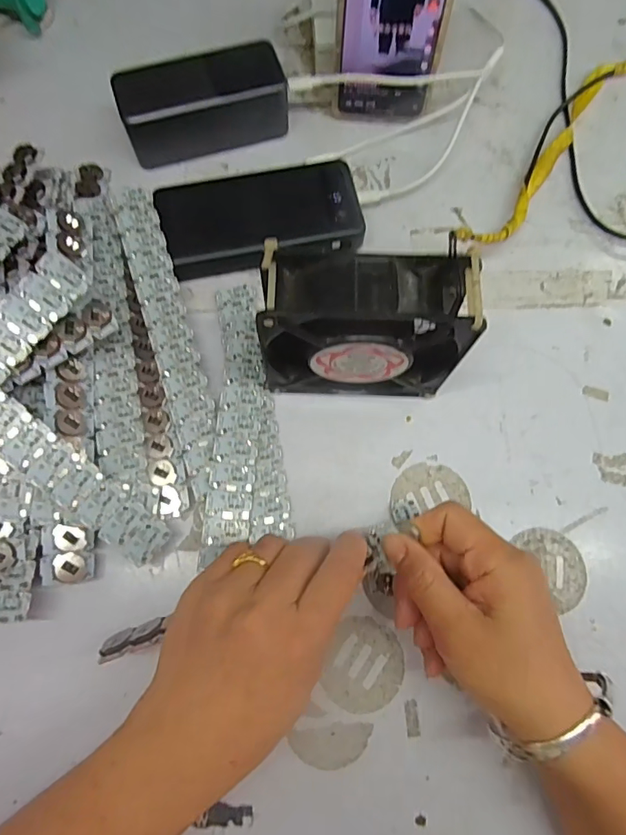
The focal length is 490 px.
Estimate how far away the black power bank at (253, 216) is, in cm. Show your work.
Opposite edges: (165, 237), (359, 204)
Physical size ≈ 15.4 cm
Size in the image = √((359 − 165)² + (237 − 204)²) = 197 px
Depth = focal length × physical size ÷ size in the image = 490 × 15.4 ÷ 197 = 38.3 cm
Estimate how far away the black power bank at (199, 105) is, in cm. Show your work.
Opposite edges: (122, 123), (287, 83)
Physical size ≈ 13.8 cm
Size in the image = √((287 − 122)² + (123 − 83)²) = 170 px
Depth = focal length × physical size ÷ size in the image = 490 × 13.8 ÷ 170 = 39.8 cm
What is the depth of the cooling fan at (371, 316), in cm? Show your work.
Opposite edges: (256, 318), (485, 318)
Physical size ≈ 14.4 cm
Size in the image = 485 − 256 = 229 px
Depth = focal length × physical size ÷ size in the image = 490 × 14.4 ÷ 229 = 30.8 cm
